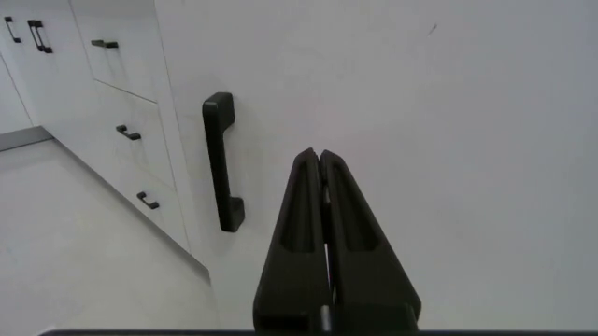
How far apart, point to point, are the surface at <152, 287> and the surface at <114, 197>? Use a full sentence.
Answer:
The surface at <152, 287> and the surface at <114, 197> sit about 58.2cm from each other.
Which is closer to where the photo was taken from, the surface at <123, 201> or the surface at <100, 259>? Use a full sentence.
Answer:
Depth-wise, of the surface at <123, 201> and the surface at <100, 259>, the nearer is the surface at <100, 259>.
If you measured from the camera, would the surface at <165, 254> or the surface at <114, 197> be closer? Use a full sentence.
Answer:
Between the surface at <165, 254> and the surface at <114, 197>, the one closer to the camera is the surface at <165, 254>.
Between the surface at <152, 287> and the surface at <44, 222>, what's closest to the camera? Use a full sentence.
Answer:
Looking at the surface at <152, 287> and the surface at <44, 222>, the camera sits closer to the surface at <152, 287>.
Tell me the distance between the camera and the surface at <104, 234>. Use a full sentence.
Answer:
From the look of it, the surface at <104, 234> is 105.7cm from the camera.
